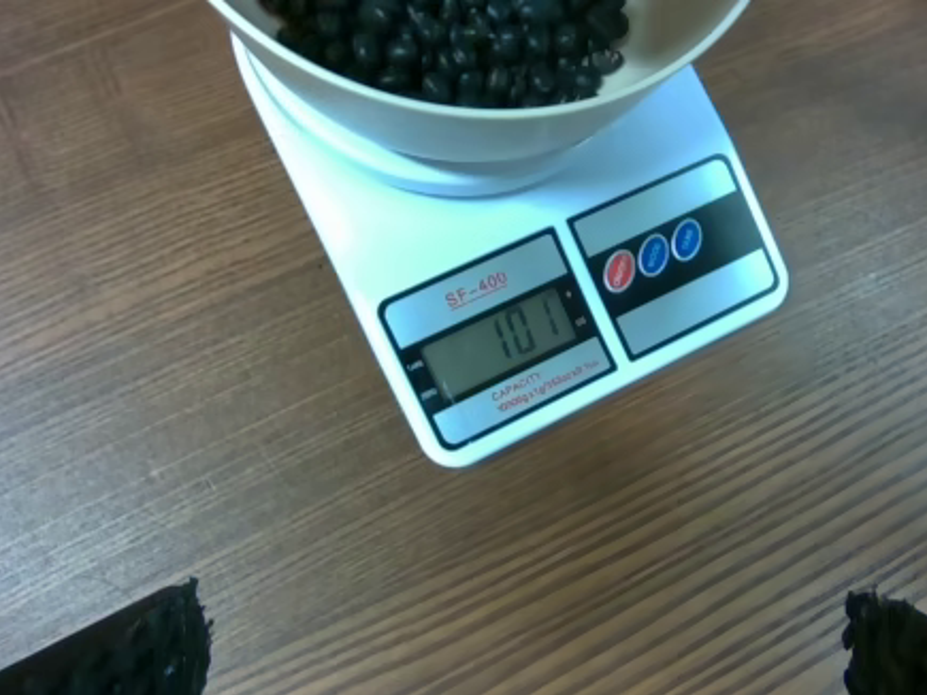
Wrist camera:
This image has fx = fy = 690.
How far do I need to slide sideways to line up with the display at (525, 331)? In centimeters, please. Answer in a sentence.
The arm's lateral step to align the jaws with the display at (525, 331) is 0.6 cm to the left.
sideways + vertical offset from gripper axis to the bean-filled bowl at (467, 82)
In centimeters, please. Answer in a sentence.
To point right at the bean-filled bowl, I need to shift 2.2 cm to the left and 6.3 cm up.
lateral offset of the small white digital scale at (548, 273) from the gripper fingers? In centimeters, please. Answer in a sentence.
To be in line with the small white digital scale, the fingertips should slide 0.2 cm to the right.
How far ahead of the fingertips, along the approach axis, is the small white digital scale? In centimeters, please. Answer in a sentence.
The along-axis distance from the fingertips to the small white digital scale works out to 16.4 cm.
